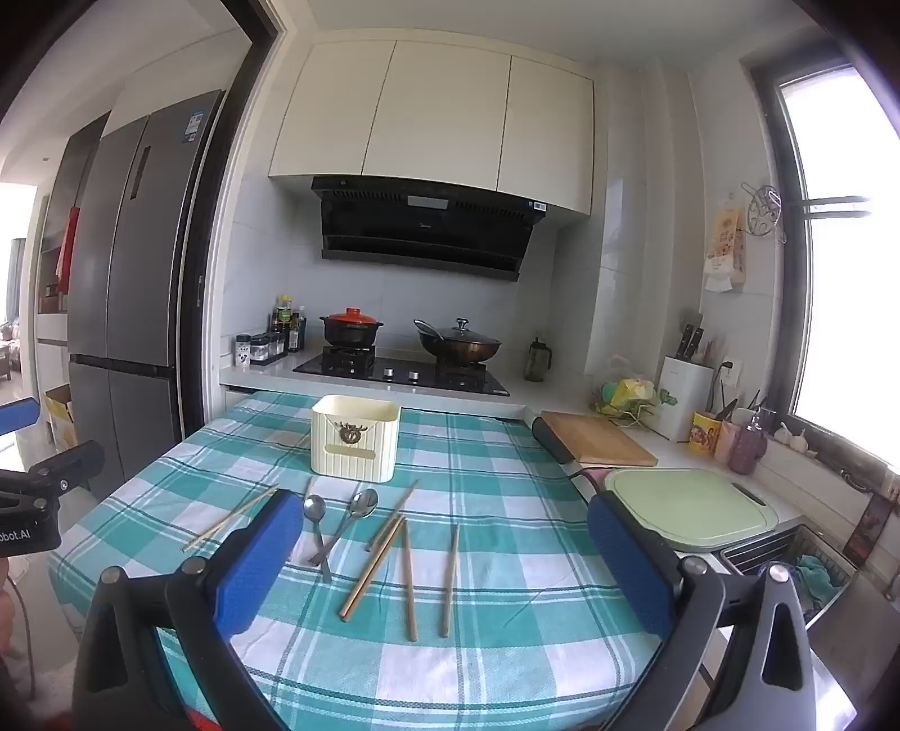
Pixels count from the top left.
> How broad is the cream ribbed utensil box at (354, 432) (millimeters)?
roughly 161 mm
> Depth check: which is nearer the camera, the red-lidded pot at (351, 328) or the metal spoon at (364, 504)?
the metal spoon
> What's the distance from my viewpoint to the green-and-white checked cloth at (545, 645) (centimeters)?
roughly 29.8 cm
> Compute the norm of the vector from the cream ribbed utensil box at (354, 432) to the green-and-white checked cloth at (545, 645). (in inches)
roughly 18.0 in
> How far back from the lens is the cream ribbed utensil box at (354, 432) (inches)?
roughly 23.6 in
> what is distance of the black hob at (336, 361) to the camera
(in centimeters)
roughly 125.0 cm
